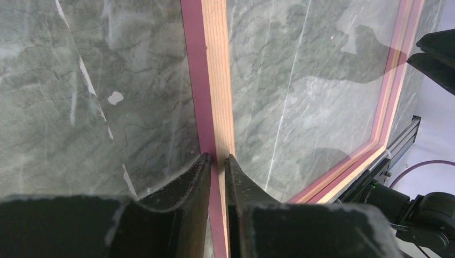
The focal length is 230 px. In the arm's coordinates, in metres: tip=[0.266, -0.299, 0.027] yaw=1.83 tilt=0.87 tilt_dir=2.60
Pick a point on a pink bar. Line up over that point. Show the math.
Pink bar: pixel (193, 49)
Where the gripper would land: (202, 149)
Offset right in the picture: about -0.010 m
Offset up in the picture: about 0.065 m
Picture right, in the arm's axes = (cos(yaw), sin(yaw)) = (cos(1.83), sin(1.83)) = (-0.256, 0.967)
Picture up, in the arm's axes = (-sin(yaw), cos(yaw)) = (-0.967, -0.256)
Move = offset right * picture right + offset up * picture up = -0.010 * (-0.256, 0.967) + 0.065 * (-0.967, -0.256) = (-0.060, -0.026) m
Goal = tip + move = (0.266, -0.299) + (-0.060, -0.026) = (0.206, -0.325) m
Length of the move = sqrt((-0.060)^2 + (-0.026)^2) = 0.065 m
Lined up before moving (within 0.02 m)? 0.065 >= 0.02, so no
